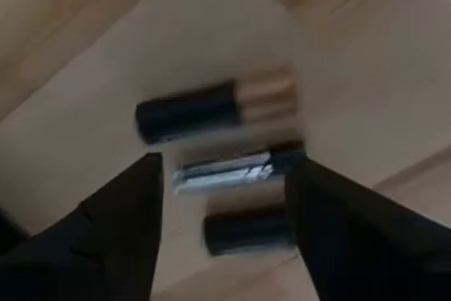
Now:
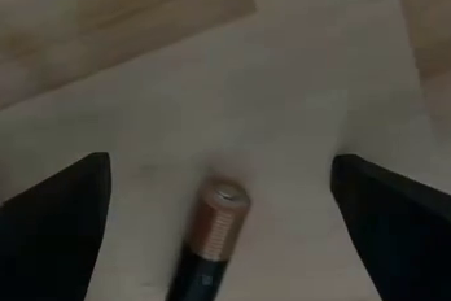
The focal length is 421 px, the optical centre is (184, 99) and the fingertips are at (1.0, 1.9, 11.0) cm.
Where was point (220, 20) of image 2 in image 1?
[124, 9]
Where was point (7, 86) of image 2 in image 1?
out of view
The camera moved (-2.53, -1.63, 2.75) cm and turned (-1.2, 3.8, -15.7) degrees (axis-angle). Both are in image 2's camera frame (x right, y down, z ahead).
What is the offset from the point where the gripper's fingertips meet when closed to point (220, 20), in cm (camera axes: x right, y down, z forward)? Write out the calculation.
Same point in image 1: (124, 9)
Lens distortion: small
With the camera's turn undone = (124, 9) rotated by (1.2, -3.8, 15.7) degrees = (124, -18)
Shift in x = 124 − 220 = -96 px
Pixels from centre = 124 − 184 = -60 px
Depth = (focal length × move right − pixels from centre × move ahead) / shift = (421 × (-2.53) − (-60) × 2.75) / (-96) = (-1065.13 − (-165)) / (-96) = -900.13 / (-96) = 9.4 cm
Right of the camera = (x − centre x) × depth / focal length = (220 − 184) × 9.4 / 421 = 0.8 cm
Down from the camera = (y − centre y) × depth / focal length = (20 − 99) × 9.4 / 421 = -1.8 cm
From the fingertips = (right, down, depth) − fingertips = (0.8, -1.8, 9.4) − (1.0, 1.9, 11.0) = (-0.2, -3.7, -1.6) cm
Between the fingers? no
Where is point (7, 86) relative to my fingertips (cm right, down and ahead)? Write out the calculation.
Same point in image 1: out of view, so can't triangulate
Depth by eye ≈ 11.2 cm
Right of the camera = (x − centre x) × depth / focal length = (7 − 184) × 11.2 / 421 = -4.7 cm
Down from the camera = (y − centre y) × depth / focal length = (86 − 99) × 11.2 / 421 = -0.3 cm
From the fingertips = (right, down, depth) − fingertips = (-4.7, -0.3, 11.2) − (1.0, 1.9, 11.0) = (-5.7, -2.2, 0.2) cm
Between the fingers? no
